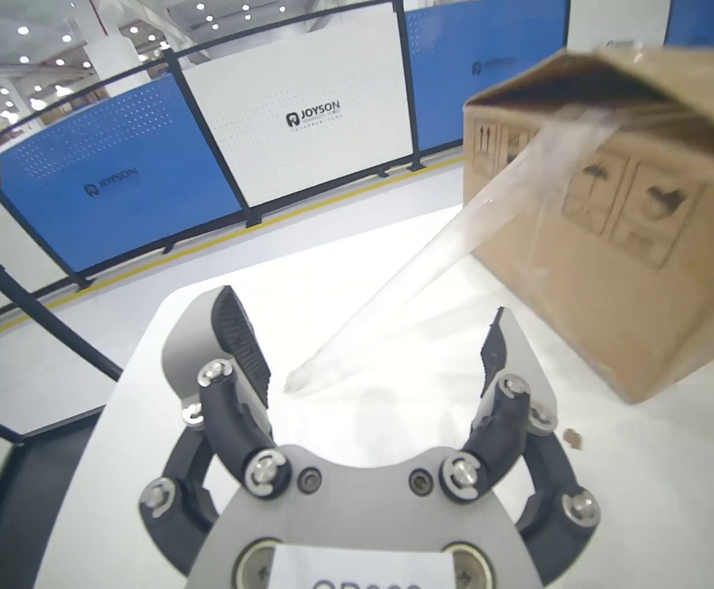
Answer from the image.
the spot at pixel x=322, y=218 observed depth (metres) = 1.933
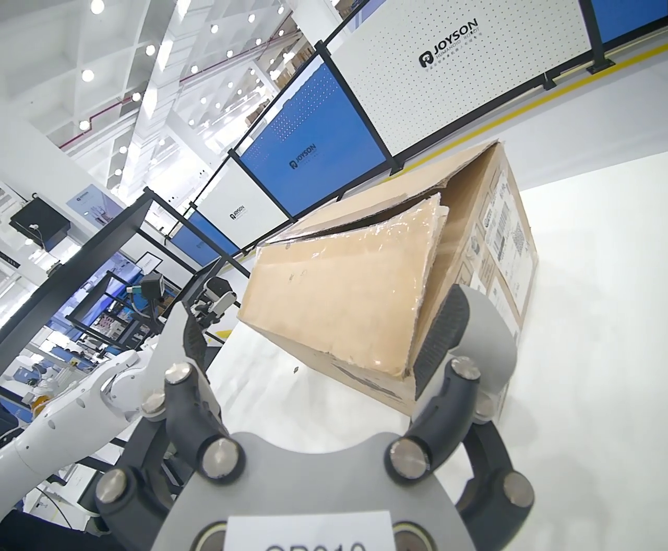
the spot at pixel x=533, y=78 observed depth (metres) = 1.541
